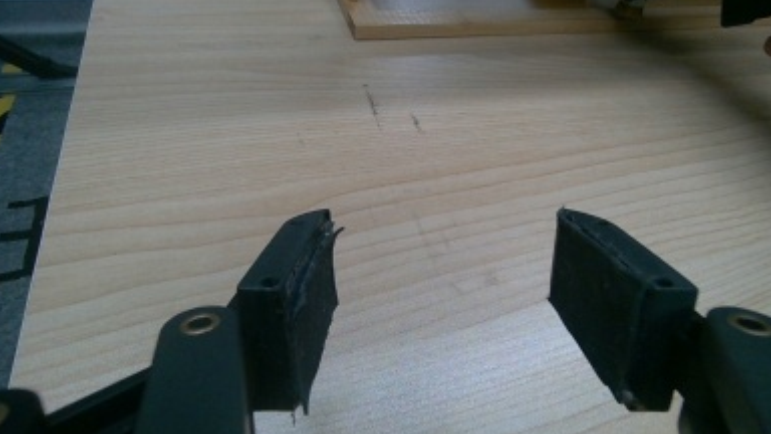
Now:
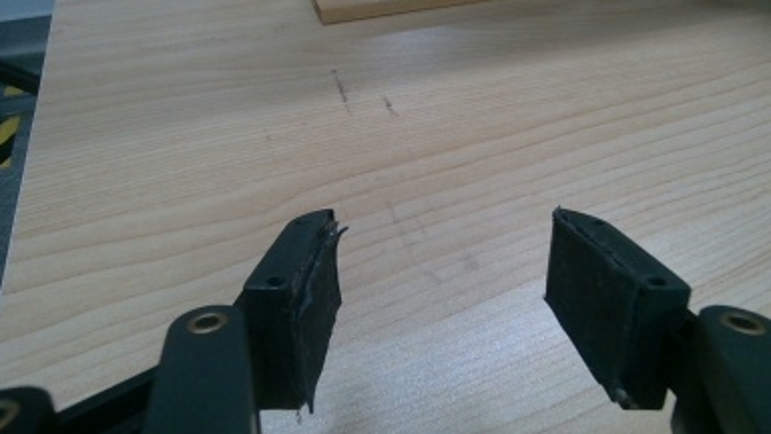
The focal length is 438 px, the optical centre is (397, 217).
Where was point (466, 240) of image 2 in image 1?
[487, 256]
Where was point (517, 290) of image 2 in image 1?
[534, 307]
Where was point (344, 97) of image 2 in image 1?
[374, 110]
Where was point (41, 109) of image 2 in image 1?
[79, 91]
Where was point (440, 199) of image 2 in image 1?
[463, 216]
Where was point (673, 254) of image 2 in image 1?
hidden
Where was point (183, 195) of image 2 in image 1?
[218, 188]
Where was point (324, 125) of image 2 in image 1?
[355, 135]
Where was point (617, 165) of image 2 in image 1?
[627, 201]
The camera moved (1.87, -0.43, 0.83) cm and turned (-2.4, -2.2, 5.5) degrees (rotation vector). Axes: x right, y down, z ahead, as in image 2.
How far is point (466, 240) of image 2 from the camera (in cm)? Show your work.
Match in image 1: (487, 256)
Lens distortion: small
With the camera's turn undone = (487, 256) rotated by (2.4, 2.2, -5.5) degrees = (507, 228)
Disparity in x = 507 − 466 = 41 px
Pixels from centre = 507 − 397 = 110 px
Depth = (focal length × move right − pixels from centre × move ahead) ÷ disparity = (438 × 1.87 − 110 × 0.83) ÷ 41 = (819.06 − 91.3) ÷ 41 = 727.76 ÷ 41 = 17.8 cm
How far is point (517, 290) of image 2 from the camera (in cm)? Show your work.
Match in image 1: (534, 307)
Lens distortion: small
With the camera's turn undone = (534, 307) rotated by (2.4, 2.2, -5.5) degrees = (559, 275)
Disparity in x = 559 − 517 = 42 px
Pixels from centre = 559 − 397 = 162 px
Depth = (focal length × move right − pixels from centre × move ahead) ÷ disparity = (438 × 1.87 − 162 × 0.83) ÷ 42 = (819.06 − 134.46) ÷ 42 = 684.6 ÷ 42 = 16.3 cm
